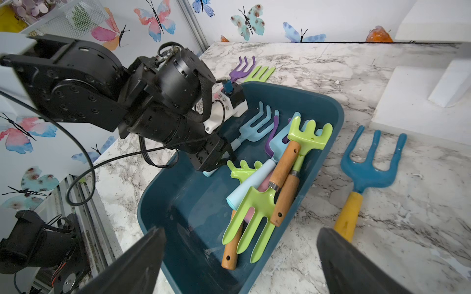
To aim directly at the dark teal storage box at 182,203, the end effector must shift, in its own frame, down.
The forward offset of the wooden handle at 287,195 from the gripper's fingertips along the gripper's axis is 13.7 cm.
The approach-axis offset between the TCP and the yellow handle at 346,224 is 9.3 cm.
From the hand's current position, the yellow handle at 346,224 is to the right.
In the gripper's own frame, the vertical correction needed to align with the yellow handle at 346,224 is 9.9 cm down.
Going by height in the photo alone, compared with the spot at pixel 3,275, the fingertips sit higher.
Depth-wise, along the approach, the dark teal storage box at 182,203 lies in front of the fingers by 20.0 cm.
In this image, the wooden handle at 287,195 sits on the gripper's right.
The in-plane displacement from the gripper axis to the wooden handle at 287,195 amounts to 7.8 cm to the right and 9.2 cm down.
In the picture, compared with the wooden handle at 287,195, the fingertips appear lower.
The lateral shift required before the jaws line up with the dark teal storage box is 11.8 cm to the left.
